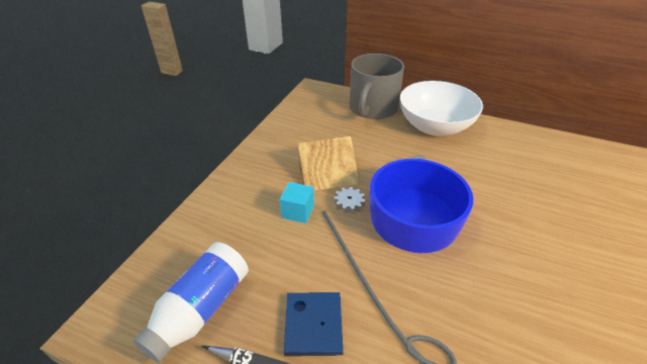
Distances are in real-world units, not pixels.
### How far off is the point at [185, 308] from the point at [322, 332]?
Roughly 13 centimetres.

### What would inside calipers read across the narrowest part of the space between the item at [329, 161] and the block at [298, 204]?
Roughly 2 centimetres.

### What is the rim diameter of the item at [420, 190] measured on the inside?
Roughly 11 centimetres.

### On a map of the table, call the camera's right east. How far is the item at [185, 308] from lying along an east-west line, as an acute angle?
Roughly 61°.

